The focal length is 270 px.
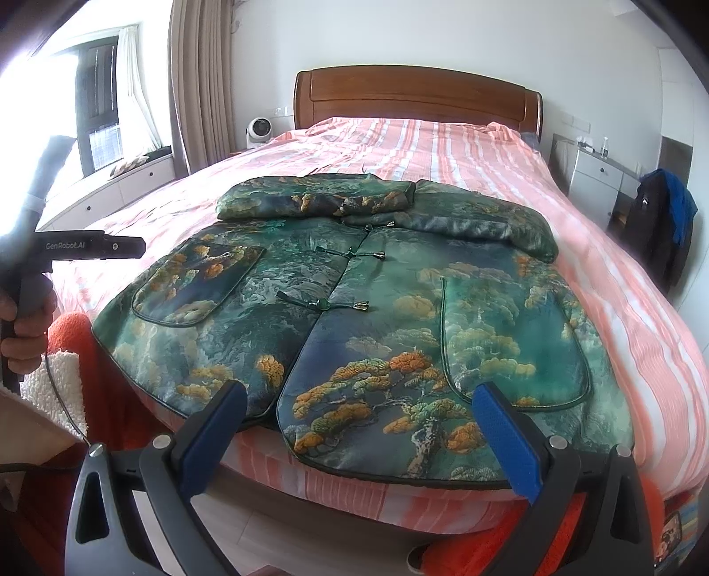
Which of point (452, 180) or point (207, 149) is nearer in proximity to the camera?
point (452, 180)

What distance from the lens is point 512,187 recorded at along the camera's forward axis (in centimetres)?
75.5

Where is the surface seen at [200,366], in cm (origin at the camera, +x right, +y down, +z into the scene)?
(-12.7, 5.1, 19.2)

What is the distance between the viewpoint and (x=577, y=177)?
3.813 ft

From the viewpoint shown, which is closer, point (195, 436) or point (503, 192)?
point (195, 436)

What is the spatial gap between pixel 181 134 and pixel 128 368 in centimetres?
225.5

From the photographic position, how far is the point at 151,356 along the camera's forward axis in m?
0.20

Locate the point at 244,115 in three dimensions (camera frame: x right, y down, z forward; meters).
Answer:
(-1.039, -1.735, 1.919)

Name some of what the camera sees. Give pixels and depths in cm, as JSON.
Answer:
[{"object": "jacket", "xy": [355, 306], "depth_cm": 23.1}, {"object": "headboard", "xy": [417, 95], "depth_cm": 143.2}]

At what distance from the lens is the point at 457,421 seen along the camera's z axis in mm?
156

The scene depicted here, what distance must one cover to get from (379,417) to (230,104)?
2.81 m

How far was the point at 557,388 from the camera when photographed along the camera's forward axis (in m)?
0.16

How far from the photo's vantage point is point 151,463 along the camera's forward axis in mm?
50

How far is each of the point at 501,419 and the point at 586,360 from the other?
18.2 cm

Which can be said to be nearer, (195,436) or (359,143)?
(195,436)

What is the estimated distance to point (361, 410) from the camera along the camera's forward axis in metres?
0.16

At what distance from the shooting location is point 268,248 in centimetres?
31.3

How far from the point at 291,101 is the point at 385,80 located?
84.7 cm
